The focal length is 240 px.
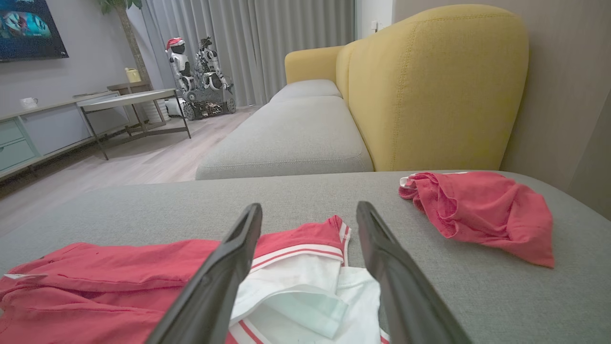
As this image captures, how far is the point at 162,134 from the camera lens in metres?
2.589

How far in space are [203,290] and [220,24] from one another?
13.675 feet

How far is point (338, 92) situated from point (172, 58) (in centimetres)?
274.2

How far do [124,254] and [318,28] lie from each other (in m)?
3.830

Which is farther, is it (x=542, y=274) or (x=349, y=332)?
(x=542, y=274)

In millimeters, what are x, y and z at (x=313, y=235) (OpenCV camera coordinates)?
(9, 55, 289)

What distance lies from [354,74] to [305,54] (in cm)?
181.9

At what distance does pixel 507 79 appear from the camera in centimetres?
49.6

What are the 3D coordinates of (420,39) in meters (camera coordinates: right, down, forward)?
(0.245, -0.326, 0.496)

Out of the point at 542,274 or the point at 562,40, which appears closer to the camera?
the point at 542,274

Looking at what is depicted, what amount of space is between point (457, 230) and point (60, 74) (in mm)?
3344

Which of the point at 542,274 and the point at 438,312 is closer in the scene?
the point at 438,312

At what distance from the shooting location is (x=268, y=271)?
0.247 m

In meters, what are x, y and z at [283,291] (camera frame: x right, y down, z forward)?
(-0.020, 0.089, 0.207)

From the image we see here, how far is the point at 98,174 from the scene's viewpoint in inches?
67.41

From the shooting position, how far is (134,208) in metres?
0.443

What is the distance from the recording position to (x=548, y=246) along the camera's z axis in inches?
9.70

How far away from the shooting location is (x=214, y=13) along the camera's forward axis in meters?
3.204

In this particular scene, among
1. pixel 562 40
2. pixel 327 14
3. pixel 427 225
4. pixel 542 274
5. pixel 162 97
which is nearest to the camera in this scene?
pixel 542 274

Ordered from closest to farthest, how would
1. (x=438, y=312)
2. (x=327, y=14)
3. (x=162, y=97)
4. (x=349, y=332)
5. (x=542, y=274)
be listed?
(x=438, y=312), (x=349, y=332), (x=542, y=274), (x=162, y=97), (x=327, y=14)

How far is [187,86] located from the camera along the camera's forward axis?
10.982ft

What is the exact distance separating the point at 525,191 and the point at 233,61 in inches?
156.80

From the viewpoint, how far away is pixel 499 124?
1.782 feet
